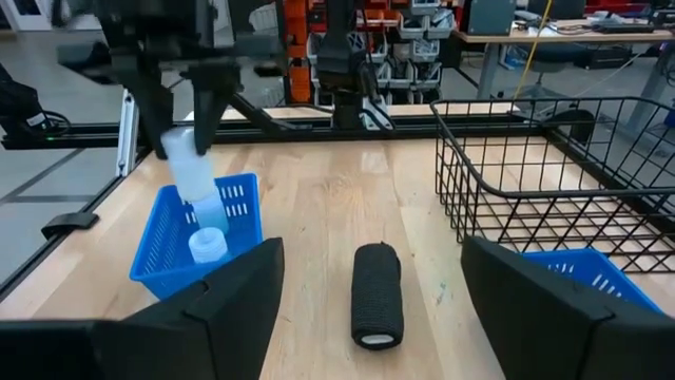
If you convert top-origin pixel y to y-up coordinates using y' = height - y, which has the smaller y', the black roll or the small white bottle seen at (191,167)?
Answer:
the black roll
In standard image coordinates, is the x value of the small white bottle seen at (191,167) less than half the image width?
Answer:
yes
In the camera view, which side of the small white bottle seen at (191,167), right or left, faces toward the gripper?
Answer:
right
